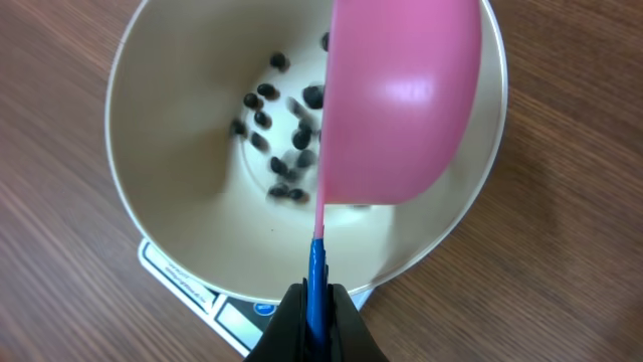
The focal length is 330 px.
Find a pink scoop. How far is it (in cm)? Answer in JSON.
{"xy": [405, 41], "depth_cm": 7.8}
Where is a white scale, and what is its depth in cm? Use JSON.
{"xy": [237, 318], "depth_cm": 21.3}
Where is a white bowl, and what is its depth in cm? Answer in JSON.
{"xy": [195, 179], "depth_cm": 18.2}
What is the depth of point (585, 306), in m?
0.19
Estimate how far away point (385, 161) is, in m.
0.09
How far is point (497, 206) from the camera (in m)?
0.20
